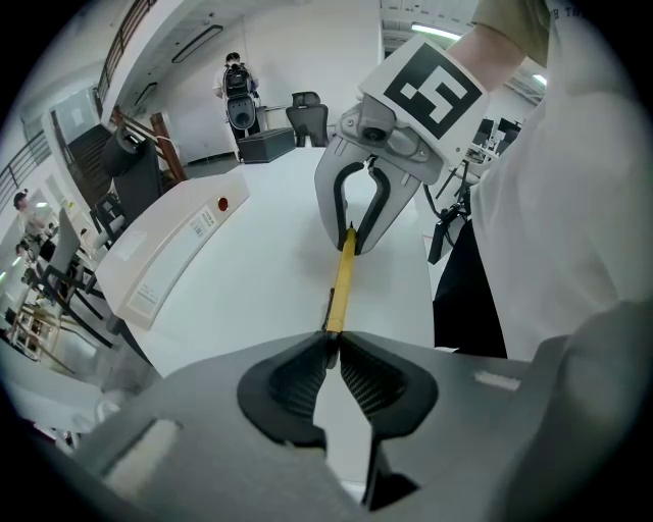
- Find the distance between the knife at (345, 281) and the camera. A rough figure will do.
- It's about 14 cm away.
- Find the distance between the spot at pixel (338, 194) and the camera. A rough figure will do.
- It's about 15 cm away.
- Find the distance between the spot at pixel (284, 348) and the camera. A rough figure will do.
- It's about 8 cm away.
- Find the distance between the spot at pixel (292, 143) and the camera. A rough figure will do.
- It's about 56 cm away.
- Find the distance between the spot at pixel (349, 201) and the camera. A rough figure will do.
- It's about 29 cm away.
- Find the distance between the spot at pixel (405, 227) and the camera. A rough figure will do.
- It's about 23 cm away.
